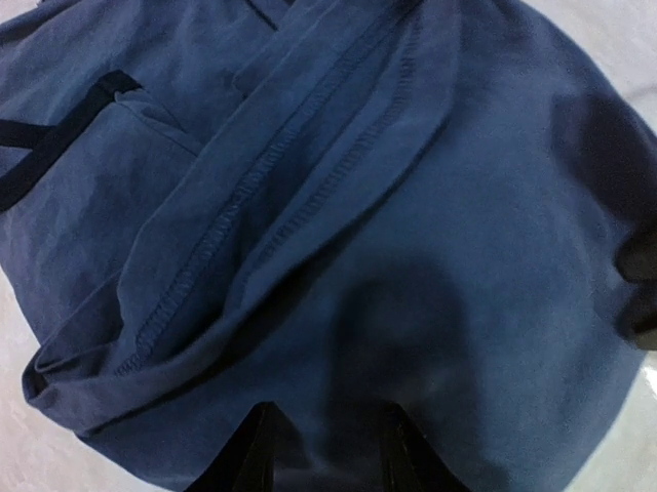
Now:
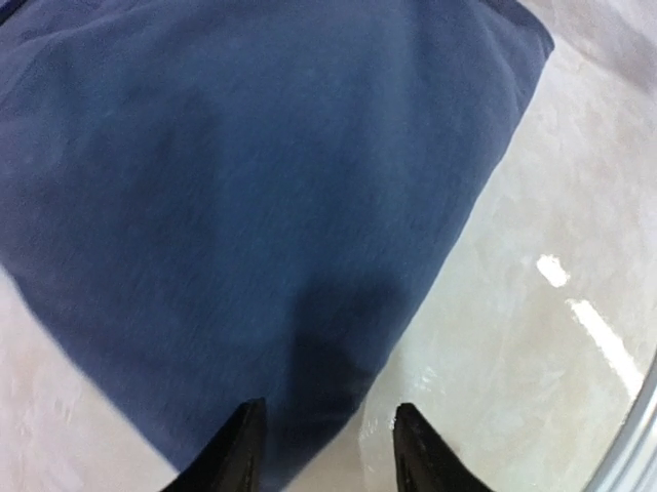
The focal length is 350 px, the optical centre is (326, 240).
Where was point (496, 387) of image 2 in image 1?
out of view
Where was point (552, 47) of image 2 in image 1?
out of view
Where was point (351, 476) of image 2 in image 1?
out of view
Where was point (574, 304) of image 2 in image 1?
out of view
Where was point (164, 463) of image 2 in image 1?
out of view
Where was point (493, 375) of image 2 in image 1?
out of view
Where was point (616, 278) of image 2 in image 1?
out of view
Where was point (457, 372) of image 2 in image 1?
out of view
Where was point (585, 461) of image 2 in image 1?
out of view
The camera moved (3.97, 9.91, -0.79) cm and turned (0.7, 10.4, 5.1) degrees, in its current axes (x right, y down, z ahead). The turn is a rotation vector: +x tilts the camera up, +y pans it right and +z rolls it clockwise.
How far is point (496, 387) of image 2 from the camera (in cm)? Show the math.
Same point in image 1: out of view, so can't triangulate
Depth by eye ≈ 12.0 cm
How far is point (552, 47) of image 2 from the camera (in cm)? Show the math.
Same point in image 1: out of view, so can't triangulate
Depth by eye ≈ 15.2 cm
